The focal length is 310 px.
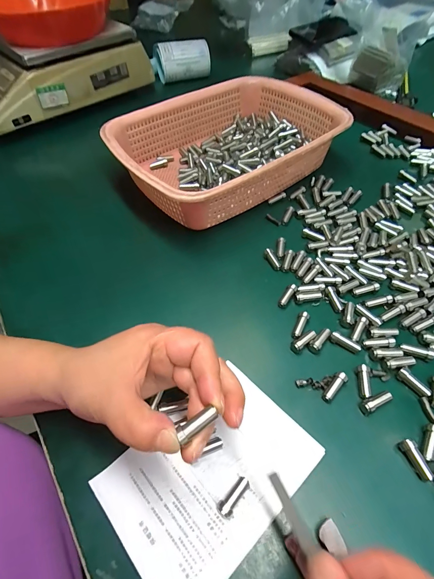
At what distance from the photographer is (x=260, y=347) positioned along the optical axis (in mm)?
300

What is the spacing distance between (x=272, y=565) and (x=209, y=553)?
1.60 inches

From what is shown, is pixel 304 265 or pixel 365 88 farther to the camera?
pixel 365 88

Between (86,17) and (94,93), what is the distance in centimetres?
10.7

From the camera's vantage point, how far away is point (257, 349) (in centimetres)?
30.0

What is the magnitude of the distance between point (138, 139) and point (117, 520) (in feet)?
1.443

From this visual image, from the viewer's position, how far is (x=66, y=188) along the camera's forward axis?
61.4 cm

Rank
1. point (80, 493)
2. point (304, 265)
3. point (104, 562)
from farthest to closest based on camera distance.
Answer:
point (304, 265) → point (80, 493) → point (104, 562)

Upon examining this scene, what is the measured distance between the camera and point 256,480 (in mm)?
224

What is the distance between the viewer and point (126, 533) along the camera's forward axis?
204mm

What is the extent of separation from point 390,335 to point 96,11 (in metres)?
0.639

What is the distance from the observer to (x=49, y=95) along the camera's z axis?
1.719 ft

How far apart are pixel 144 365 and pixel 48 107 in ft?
1.837

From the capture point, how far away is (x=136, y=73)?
594mm

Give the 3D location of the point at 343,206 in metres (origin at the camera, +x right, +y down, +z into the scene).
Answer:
(0.163, -0.107, 0.402)

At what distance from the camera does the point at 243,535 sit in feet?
0.671

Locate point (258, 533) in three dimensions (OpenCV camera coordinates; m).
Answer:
(0.028, 0.161, 0.206)

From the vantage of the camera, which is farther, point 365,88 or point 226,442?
point 365,88

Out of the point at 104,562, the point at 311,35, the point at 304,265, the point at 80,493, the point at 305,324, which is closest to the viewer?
the point at 104,562

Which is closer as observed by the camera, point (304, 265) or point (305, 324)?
point (305, 324)

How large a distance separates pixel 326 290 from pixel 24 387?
27.4 centimetres

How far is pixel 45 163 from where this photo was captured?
585mm

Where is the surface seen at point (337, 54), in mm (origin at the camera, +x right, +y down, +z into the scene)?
(254, -493, 652)
